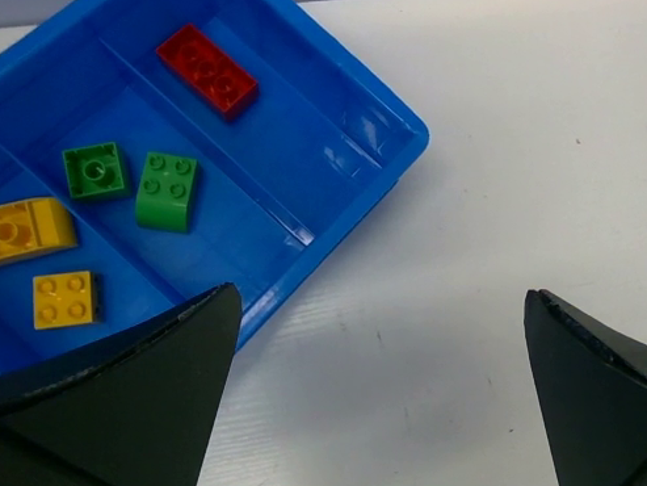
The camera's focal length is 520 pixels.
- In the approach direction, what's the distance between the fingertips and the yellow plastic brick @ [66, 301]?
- 3.2 in forward.
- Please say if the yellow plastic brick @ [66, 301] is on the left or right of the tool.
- I'm going with left.
